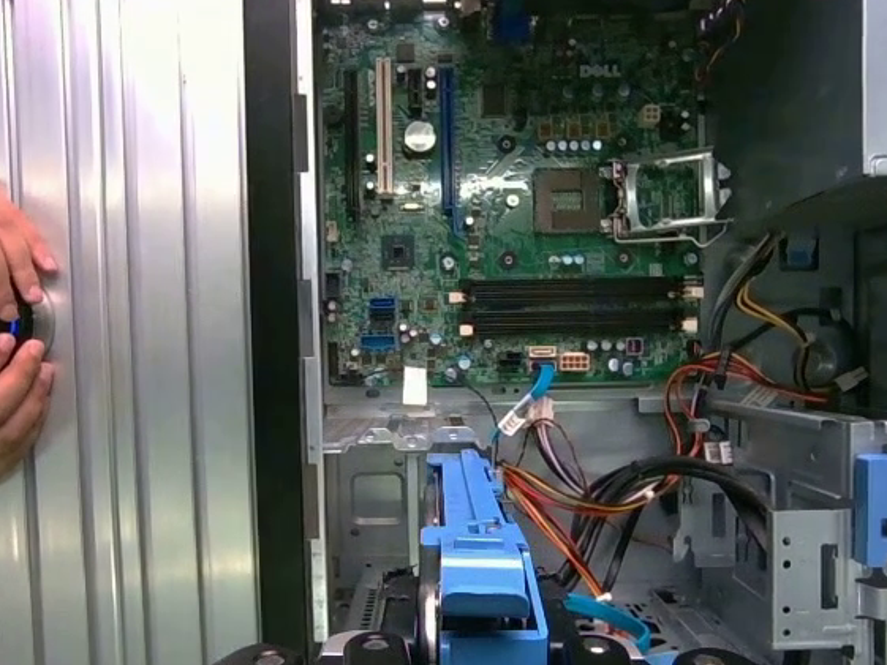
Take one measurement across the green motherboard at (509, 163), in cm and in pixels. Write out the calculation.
Real size ≈ 22.1 cm
Edges: (509, 43), (509, 383)
Size in pixels = 383 − 43 = 340 px
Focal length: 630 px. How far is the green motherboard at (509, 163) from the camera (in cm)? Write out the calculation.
Depth = focal length × real size / size in pixels = 630 × 22.1 / 340 = 41.0 cm
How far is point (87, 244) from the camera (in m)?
0.427
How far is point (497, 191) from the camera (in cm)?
40.7
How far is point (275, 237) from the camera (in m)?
0.253
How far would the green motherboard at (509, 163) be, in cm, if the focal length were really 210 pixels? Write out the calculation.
Depth = focal length × real size / size in pixels = 210 × 22.1 / 340 = 13.7 cm
